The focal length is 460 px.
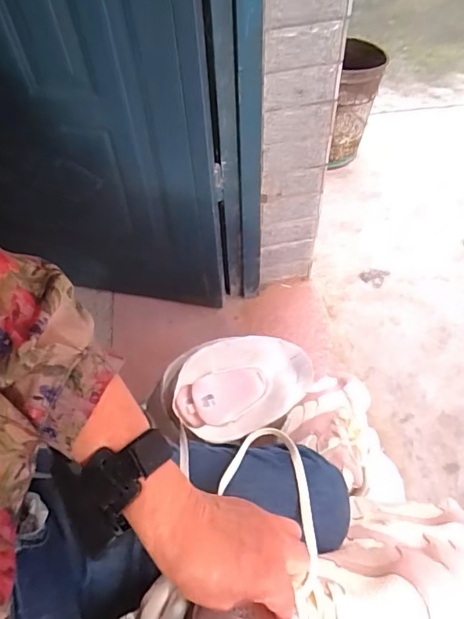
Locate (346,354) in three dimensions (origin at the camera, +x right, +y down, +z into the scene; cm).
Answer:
(25.9, 10.0, 106.8)

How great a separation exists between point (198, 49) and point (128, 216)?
0.367m

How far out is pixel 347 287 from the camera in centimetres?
119.4

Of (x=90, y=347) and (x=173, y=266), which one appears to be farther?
(x=173, y=266)

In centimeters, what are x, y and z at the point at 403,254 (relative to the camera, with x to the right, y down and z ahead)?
(47.0, -15.3, 128.5)

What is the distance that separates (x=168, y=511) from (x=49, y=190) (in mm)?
757

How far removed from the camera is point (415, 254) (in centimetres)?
128.5

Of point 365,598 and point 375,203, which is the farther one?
point 375,203

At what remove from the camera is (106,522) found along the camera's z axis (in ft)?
1.013

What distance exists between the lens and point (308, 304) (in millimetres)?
1100

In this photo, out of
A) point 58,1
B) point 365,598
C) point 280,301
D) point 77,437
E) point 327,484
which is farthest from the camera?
point 280,301

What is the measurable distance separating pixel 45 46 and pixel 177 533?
27.36 inches

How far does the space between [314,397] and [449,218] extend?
3.079 feet

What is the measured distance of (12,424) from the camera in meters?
0.268

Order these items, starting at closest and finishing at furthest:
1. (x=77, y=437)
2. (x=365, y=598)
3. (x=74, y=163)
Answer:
(x=77, y=437) → (x=365, y=598) → (x=74, y=163)

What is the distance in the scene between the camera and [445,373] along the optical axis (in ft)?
3.477

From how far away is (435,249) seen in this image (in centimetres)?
130.1

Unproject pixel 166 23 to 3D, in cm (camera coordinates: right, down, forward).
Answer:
(-8.6, -37.5, 58.8)

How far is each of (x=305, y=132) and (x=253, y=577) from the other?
0.744 meters

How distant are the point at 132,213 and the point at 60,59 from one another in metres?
0.294

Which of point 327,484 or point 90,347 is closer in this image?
point 90,347

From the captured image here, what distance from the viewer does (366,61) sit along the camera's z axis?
1310mm

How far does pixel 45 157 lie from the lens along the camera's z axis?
0.822 metres
